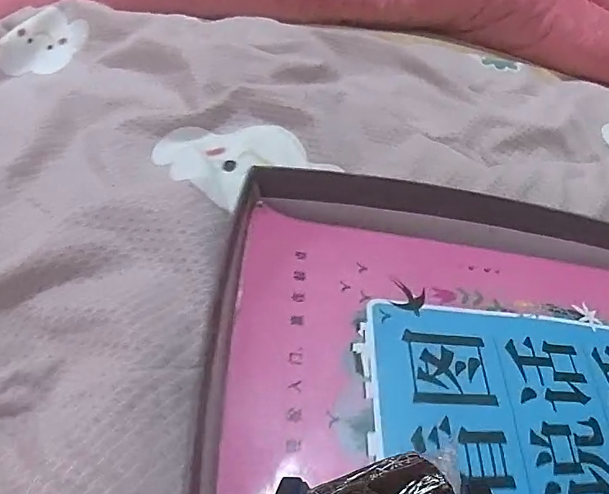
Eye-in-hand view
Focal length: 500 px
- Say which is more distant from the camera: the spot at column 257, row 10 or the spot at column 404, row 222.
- Farther: the spot at column 257, row 10
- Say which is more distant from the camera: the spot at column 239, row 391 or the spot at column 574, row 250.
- Farther: the spot at column 574, row 250
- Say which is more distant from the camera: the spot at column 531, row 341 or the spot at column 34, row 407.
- Farther: the spot at column 531, row 341
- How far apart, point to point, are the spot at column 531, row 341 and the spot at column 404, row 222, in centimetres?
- They're about 8.9 centimetres apart.
